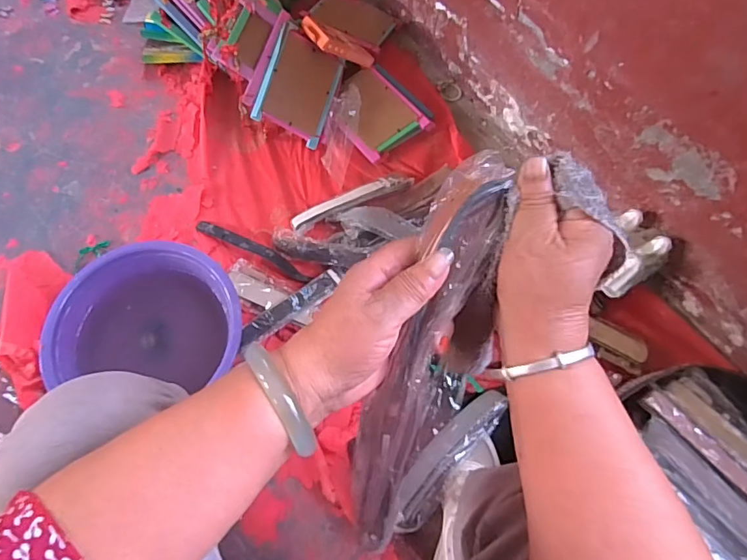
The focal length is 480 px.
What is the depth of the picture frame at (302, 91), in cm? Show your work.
Edges: (290, 20), (255, 120)
True size ≈ 22.4 cm
Apparent size = sqrt((290 - 255)^2 + (120 - 20)^2) = 106 px
Depth = focal length * true size / apparent size = 480 * 22.4 / 106 = 101.4 cm
